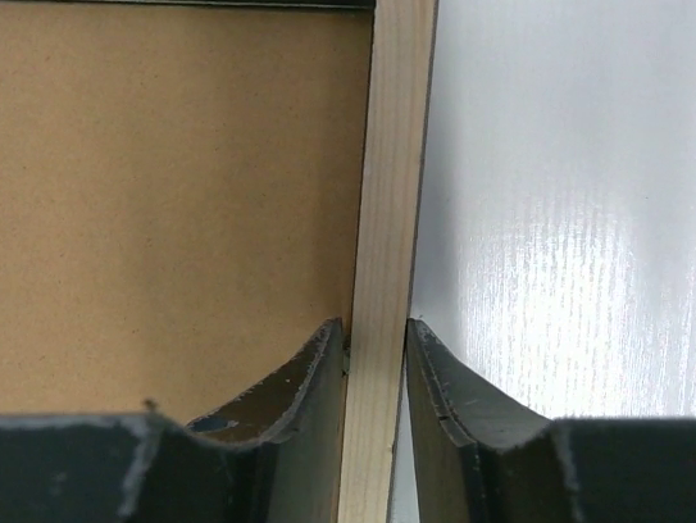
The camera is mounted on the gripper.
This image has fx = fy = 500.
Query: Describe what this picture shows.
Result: Two dark gripper fingers are on either side of a light wooden strip, with a flat brown panel to its left and a shiny pale surface to its right.
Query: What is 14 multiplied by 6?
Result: 14 multiplied by 6 is 84.
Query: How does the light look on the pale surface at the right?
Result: Bright, with a glossy glare
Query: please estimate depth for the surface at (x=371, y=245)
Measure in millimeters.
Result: 144
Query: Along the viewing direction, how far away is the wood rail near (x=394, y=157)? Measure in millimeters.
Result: 139
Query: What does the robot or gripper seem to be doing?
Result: It seems to be gripping, or about to grip, the edge of a wooden frame.
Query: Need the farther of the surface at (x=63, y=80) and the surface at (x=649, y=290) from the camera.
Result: surface at (x=63, y=80)
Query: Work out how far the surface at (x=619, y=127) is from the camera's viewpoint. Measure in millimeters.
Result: 133
